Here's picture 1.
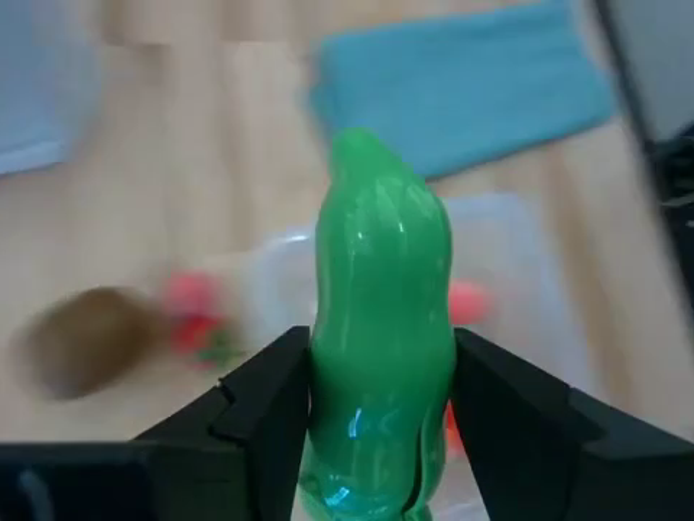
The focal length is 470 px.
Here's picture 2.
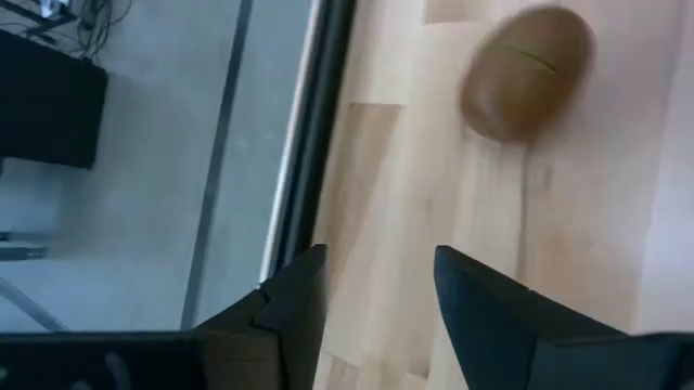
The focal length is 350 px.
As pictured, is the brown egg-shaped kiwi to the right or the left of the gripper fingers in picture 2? right
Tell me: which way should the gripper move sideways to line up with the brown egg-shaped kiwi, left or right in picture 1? left
